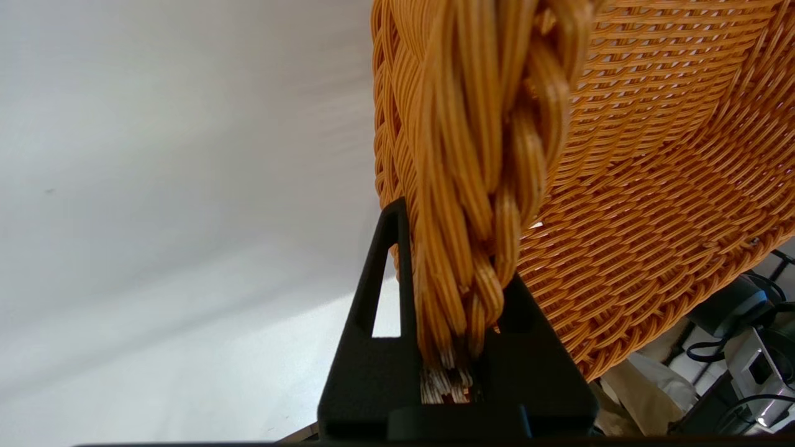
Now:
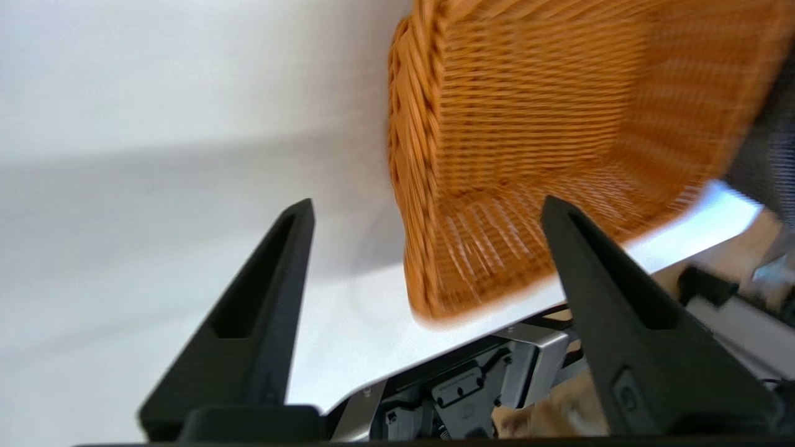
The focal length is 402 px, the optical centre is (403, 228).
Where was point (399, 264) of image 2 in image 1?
hidden
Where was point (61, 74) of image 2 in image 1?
out of view
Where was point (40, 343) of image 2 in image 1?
out of view
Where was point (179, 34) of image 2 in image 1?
out of view
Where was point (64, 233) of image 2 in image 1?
out of view
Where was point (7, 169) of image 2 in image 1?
out of view
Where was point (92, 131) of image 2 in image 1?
out of view
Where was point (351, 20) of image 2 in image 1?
out of view
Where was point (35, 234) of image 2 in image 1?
out of view
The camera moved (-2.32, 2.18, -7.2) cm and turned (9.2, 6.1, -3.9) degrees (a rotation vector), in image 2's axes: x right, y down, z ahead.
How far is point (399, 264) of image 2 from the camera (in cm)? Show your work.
Match in image 1: hidden, so can't triangulate
Depth by eye ≈ 33.7 cm
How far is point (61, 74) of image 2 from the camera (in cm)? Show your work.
Match in image 1: out of view, so can't triangulate
Depth by eye ≈ 17.7 cm
